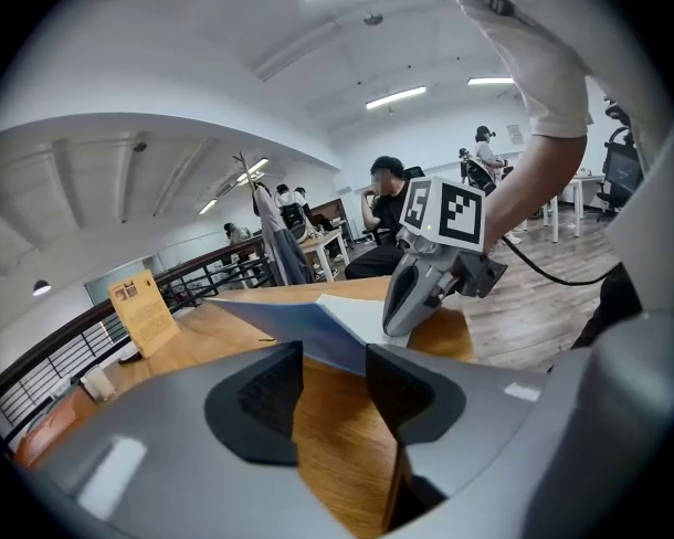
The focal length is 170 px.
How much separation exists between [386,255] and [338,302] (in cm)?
86.7

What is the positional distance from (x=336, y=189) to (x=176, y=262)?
19.089 ft

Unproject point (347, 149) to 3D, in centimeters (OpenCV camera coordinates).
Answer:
(30.8, -328.9, 394.1)

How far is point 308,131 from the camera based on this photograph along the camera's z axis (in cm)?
272.3

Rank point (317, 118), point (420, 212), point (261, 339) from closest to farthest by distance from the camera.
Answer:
point (420, 212) < point (261, 339) < point (317, 118)

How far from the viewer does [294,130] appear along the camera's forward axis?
7.431ft

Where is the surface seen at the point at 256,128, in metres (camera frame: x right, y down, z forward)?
(-0.956, -1.694, 1.495)

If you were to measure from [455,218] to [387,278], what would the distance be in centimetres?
27.3

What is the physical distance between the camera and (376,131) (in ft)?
11.537

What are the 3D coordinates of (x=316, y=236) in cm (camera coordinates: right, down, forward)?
(-26.1, -41.8, 208.6)

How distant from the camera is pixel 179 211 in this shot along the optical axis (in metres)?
4.264

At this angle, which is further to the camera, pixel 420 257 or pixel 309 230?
pixel 309 230

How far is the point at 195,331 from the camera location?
15.81 inches

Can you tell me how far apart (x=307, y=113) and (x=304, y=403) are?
14.879ft

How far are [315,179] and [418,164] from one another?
292.7cm

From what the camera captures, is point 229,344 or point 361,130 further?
point 361,130

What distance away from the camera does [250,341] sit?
11.77 inches

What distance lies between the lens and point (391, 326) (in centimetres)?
19.2

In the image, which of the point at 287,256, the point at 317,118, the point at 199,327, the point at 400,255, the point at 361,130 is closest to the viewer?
the point at 199,327

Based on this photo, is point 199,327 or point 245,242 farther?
point 245,242

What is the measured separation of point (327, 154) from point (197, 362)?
4.334m

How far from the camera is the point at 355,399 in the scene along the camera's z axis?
14.9cm

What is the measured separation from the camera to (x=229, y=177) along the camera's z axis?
399.3 centimetres
